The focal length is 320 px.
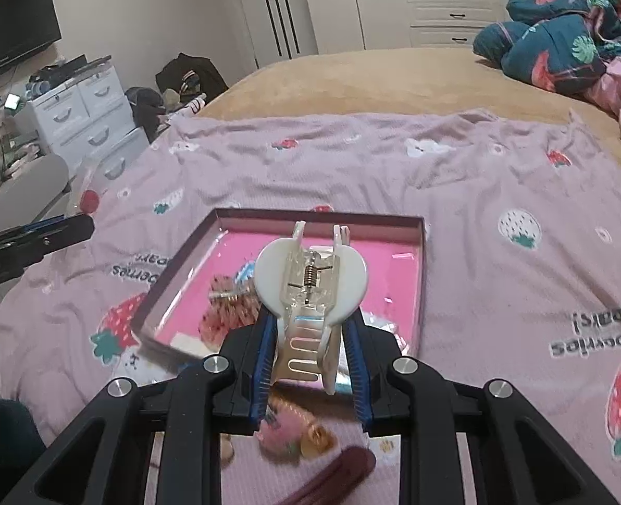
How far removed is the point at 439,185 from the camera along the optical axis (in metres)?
0.45

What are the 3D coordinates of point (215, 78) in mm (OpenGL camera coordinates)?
(-713, 1278, -2052)

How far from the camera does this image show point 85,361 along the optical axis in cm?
32.4

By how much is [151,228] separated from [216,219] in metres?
0.14

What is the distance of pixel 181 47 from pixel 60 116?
5.096 ft

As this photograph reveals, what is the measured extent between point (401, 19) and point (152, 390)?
2734mm

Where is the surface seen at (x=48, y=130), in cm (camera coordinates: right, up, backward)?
(-114.0, 49.8, -95.9)

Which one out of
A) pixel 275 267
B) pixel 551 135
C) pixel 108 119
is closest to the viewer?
pixel 275 267

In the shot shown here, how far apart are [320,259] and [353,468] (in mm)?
192

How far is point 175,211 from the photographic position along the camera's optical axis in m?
0.53

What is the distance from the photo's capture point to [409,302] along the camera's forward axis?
0.33 metres

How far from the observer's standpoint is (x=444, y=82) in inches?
34.40

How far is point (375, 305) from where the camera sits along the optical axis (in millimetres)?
338

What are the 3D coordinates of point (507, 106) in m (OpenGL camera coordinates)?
(0.534, 0.381, -0.673)

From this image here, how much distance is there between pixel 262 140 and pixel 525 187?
1.757ft

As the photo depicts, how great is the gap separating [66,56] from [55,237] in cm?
198.8

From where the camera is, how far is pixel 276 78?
120.6 centimetres

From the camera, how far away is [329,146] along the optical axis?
59.6 cm

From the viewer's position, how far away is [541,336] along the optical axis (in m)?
0.25

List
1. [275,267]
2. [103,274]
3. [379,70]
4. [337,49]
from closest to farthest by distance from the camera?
[275,267] < [103,274] < [379,70] < [337,49]

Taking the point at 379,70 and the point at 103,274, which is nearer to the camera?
the point at 103,274

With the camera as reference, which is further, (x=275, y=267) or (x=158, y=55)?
(x=158, y=55)

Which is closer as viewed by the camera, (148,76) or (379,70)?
(379,70)
